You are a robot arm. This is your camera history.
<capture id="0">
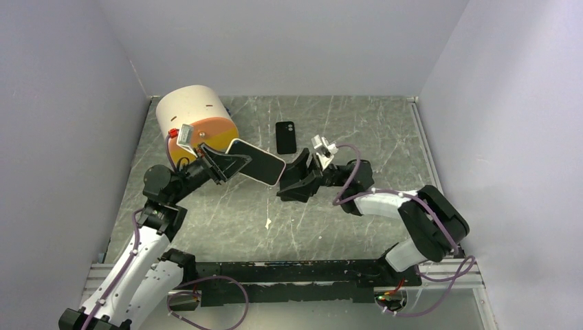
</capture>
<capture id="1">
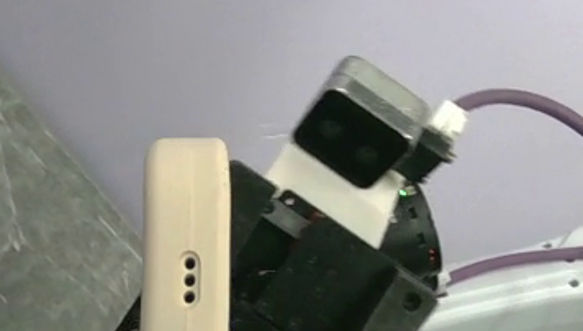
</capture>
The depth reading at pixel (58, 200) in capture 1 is 754 mm.
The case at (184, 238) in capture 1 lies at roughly 98 mm from the camera.
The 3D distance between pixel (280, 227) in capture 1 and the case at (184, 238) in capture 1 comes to 186 mm.
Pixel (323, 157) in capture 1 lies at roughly 302 mm from the camera.
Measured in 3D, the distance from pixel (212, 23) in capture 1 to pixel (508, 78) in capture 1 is 332 mm.
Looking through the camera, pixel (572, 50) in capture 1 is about 771 mm away.
